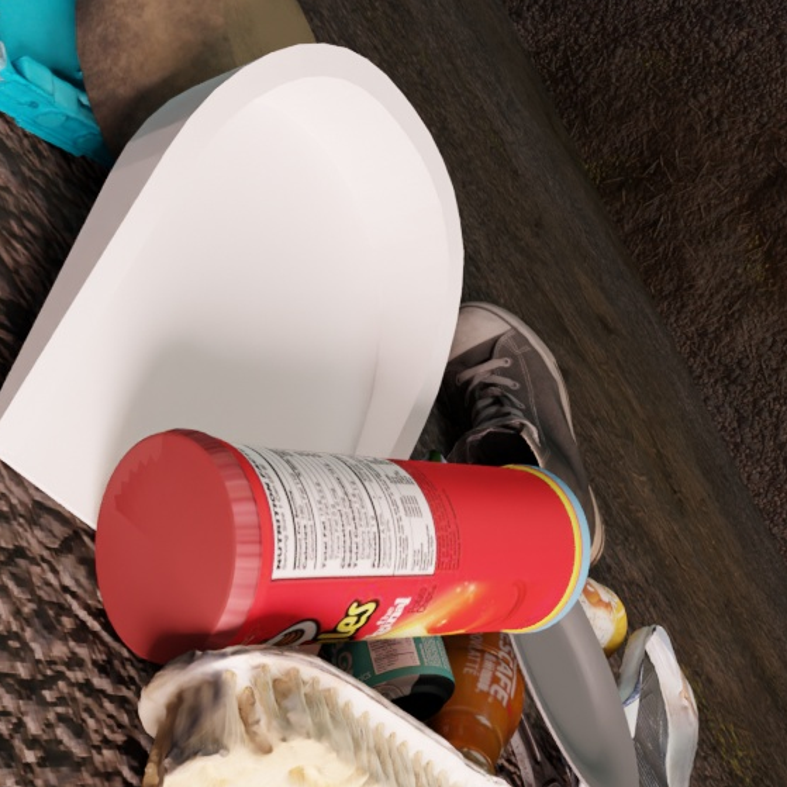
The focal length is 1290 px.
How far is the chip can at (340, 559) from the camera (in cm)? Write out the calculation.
Opposite edges: (93, 555), (583, 515)
Real size across the view ≈ 20.6 cm
Size in the image = √((583 - 93)² + (555 - 515)²) = 492 px
Distance = focal length × real size / size in the image = 1290 × 20.6 / 492 = 54.0 cm
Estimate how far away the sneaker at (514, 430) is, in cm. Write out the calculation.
Opposite edges: (525, 324), (593, 564)
Real size across the view ≈ 18.3 cm
Size in the image = √((593 - 525)² + (564 - 324)²) = 249 px
Distance = focal length × real size / size in the image = 1290 × 18.3 / 249 = 94.8 cm
